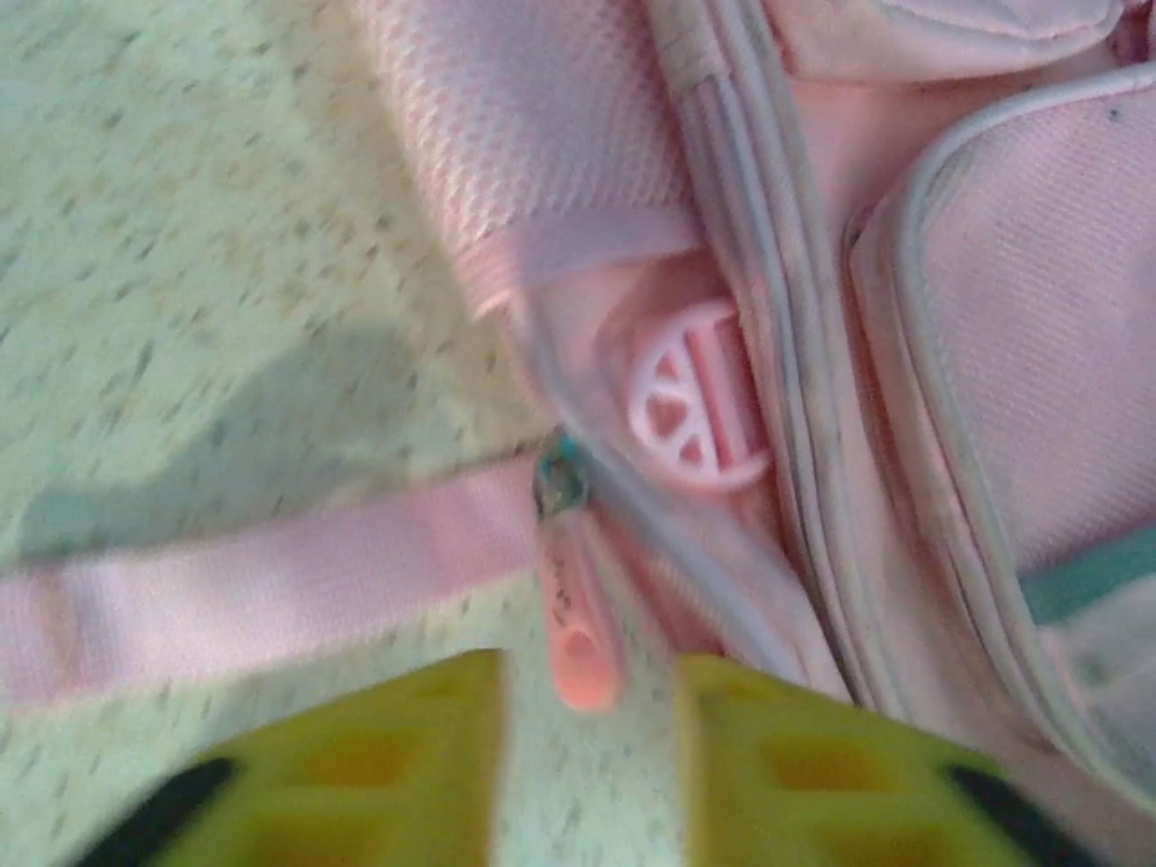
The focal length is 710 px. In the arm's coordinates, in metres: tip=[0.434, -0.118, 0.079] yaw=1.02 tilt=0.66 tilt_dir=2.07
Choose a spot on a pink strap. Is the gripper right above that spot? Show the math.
Pink strap: pixel (235, 578)
Spot straight below the gripper: (483, 612)
Offset right in the image ~ -0.050 m
Offset up in the image ~ 0.008 m
Image right, in the arm's axes = (cos(yaw), sin(yaw)) = (cos(1.02), sin(1.02)) = (0.523, 0.852)
Image up, in the arm's axes = (-sin(yaw), cos(yaw)) = (-0.852, 0.523)
Move = offset right * image right + offset up * image up = -0.050 * (0.523, 0.852) + 0.008 * (-0.852, 0.523) = (-0.033, -0.038) m
New position = tip + move = (0.434, -0.118) + (-0.033, -0.038) = (0.401, -0.156) m
Distance to move = sqrt((-0.033)**2 + (-0.038)**2) = 0.050 m
Lined up (within 0.02 m)? 0.050 >= 0.02, so no
